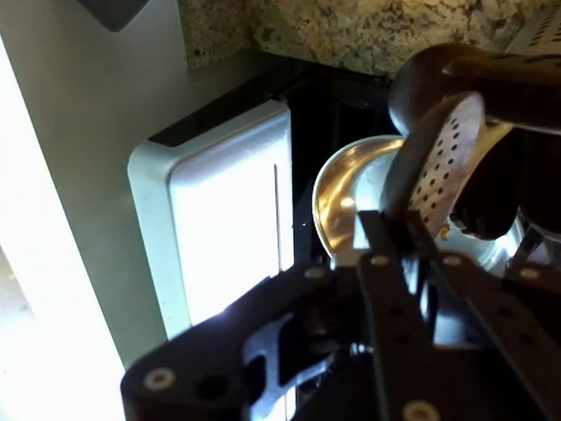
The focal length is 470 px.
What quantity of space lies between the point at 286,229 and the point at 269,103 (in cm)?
17.8

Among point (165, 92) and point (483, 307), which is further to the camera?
point (165, 92)

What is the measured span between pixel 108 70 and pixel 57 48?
0.187ft

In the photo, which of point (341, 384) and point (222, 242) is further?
point (222, 242)

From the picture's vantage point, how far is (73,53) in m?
0.46

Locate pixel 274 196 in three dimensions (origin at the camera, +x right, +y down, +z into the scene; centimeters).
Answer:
(-0.7, -1.8, 56.7)

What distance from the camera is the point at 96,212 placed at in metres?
0.55

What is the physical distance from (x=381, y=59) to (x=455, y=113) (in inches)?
17.01

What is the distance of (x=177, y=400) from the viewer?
8.0 cm

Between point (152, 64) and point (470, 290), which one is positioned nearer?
point (470, 290)

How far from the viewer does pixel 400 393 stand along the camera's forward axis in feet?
0.24

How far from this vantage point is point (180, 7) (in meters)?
0.54

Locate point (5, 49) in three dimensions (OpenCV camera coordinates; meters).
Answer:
(-0.236, -0.139, 0.416)

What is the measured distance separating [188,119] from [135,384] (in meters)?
0.45

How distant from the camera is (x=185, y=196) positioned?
0.46 metres

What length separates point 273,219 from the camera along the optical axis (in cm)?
58.8

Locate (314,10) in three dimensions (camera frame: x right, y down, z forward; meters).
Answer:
(0.043, -0.248, 0.574)

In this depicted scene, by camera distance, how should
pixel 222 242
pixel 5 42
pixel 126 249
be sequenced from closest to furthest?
pixel 5 42
pixel 222 242
pixel 126 249

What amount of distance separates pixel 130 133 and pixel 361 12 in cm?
30.5

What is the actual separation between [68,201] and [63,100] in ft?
0.37

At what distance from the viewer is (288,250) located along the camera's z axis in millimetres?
648

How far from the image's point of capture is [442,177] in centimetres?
17.1

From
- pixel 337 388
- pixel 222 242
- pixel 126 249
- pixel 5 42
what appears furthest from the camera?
pixel 126 249
